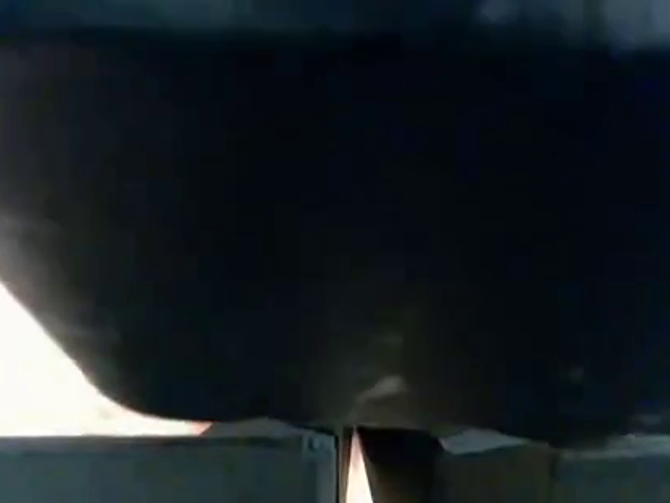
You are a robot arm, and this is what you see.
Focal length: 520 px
The depth of pixel (445, 458) is 2.2 inches.
The distance of pixel (66, 413) from pixel (450, 457) is about 5.3 inches.
Seen from the camera, pixel (66, 413) lies at a depth of 5.9 inches.
